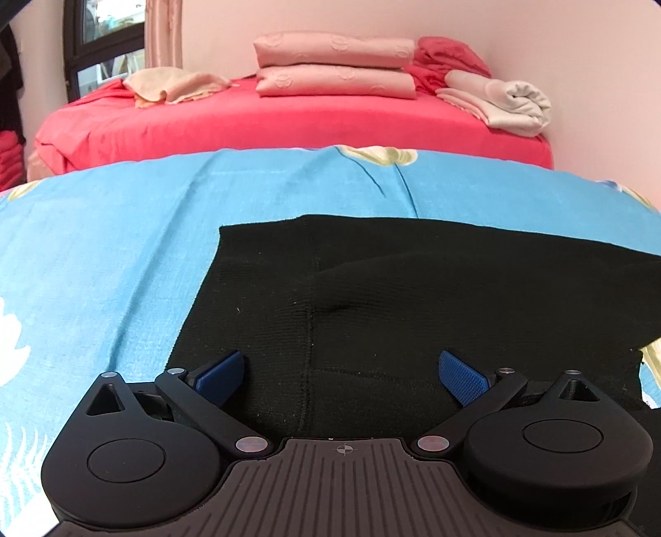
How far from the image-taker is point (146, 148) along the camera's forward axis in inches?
24.14

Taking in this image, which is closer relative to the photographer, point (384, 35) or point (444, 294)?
point (444, 294)

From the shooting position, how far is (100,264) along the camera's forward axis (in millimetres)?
191

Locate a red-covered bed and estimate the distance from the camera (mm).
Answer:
(269,123), 645 mm

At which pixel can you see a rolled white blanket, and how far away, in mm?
(503,101), 670 mm

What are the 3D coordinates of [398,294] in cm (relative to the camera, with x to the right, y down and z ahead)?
(3.1, 0.8, 16.8)

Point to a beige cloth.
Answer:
(173,84)

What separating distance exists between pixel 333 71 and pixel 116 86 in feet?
2.567

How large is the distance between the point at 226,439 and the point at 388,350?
0.320 ft

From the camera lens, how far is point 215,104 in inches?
25.95

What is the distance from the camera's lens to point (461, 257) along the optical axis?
0.193 meters

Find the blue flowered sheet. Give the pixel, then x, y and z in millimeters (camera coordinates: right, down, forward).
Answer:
(123, 247), at (-180, -27, 205)

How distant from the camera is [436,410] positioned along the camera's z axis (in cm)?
11.7

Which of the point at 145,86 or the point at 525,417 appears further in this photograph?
the point at 145,86

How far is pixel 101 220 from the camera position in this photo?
228 millimetres

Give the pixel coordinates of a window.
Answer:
(108,37)

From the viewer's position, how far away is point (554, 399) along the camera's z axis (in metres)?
0.068

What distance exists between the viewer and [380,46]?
0.669 m

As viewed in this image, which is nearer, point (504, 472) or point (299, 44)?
point (504, 472)

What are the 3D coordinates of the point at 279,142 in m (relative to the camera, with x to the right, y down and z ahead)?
(-0.150, -0.325, 0.666)

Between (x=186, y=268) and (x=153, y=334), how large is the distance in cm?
5.6

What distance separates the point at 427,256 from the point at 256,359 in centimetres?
11.9
